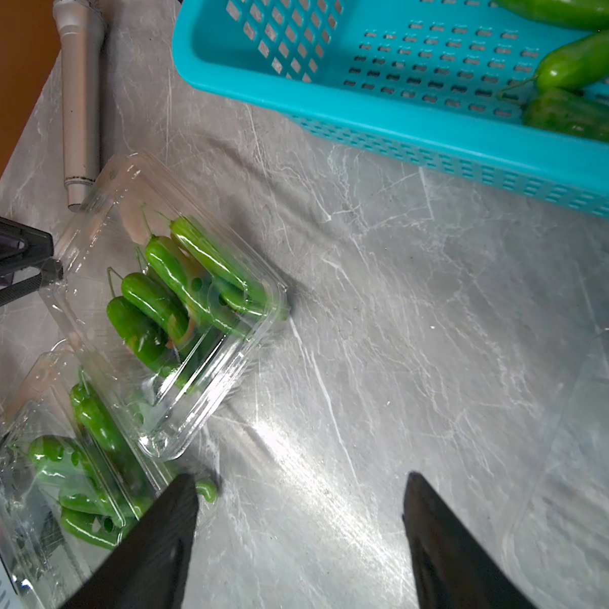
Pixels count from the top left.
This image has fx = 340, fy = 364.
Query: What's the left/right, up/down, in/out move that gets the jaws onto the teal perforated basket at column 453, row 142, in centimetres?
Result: 5.3 centimetres right; 8.0 centimetres up; 6.7 centimetres forward
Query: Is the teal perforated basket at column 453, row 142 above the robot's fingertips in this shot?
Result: yes
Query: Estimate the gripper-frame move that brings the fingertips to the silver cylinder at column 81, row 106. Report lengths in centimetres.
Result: 22.3 centimetres left; 9.5 centimetres up; 32.8 centimetres forward
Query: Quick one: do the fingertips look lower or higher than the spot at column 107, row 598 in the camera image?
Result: higher
